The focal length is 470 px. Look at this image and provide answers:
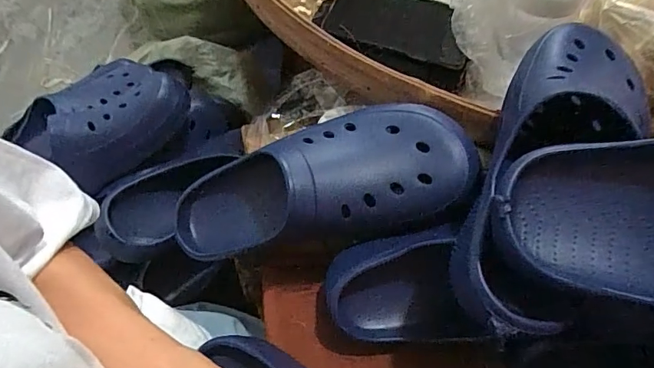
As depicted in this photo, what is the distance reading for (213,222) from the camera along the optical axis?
18.36 inches

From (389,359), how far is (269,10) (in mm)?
380

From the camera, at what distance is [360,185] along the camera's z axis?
1.266 ft

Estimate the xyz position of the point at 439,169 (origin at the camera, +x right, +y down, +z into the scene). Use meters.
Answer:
(0.091, -0.011, 0.376)

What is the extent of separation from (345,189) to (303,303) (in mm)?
131

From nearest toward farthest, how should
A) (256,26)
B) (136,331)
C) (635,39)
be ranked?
(136,331) → (635,39) → (256,26)

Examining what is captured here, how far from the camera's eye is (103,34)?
5.444 ft

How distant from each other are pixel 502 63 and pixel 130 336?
0.429 m

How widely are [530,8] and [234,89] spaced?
27.15 inches

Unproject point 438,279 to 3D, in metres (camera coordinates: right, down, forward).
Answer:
(0.098, 0.084, 0.410)

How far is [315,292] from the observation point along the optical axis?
44.8cm

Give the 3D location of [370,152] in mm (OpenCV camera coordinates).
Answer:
(37, -26, 394)

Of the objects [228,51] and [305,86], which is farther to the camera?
[228,51]

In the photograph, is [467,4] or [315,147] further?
[467,4]

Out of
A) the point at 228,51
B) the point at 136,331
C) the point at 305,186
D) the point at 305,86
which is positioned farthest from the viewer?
the point at 228,51

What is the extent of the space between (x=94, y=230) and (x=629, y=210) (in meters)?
0.502

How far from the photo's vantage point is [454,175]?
375mm

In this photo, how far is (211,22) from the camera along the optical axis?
1.302 meters

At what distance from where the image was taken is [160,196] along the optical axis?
0.585m

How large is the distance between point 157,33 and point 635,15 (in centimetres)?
124.1

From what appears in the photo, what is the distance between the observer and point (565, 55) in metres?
0.371

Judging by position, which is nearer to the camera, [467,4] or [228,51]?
[467,4]

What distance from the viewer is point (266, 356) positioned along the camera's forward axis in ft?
1.296
